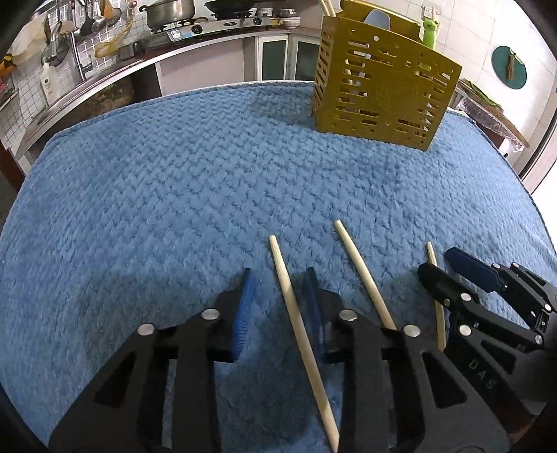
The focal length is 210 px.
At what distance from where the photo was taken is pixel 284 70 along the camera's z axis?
1196 millimetres

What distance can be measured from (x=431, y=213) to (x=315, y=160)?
0.122 meters

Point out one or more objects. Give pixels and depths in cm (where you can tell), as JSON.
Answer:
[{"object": "yellow slotted utensil holder", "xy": [382, 90], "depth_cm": 16.9}, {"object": "stove", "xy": [218, 25]}, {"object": "sink", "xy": [68, 100]}, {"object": "blue towel", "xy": [174, 196], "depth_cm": 15.9}]

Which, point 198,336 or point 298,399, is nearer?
point 198,336

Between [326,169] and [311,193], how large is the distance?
0.111ft

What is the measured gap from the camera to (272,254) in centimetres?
13.6

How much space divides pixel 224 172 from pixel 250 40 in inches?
45.42

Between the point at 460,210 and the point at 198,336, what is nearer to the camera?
the point at 198,336

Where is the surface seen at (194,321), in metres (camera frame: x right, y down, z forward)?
(-0.031, 0.036, 0.068)

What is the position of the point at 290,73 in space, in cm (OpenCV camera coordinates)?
(8.6, -101.2, 120.5)

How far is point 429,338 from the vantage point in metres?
0.103

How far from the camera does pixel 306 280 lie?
116 mm

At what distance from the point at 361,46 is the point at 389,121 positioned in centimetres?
9.2

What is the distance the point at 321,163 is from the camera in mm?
188

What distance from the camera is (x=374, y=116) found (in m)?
0.196

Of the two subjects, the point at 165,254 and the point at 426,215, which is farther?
the point at 426,215

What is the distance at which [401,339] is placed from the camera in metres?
0.061

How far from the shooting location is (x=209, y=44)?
0.649 m
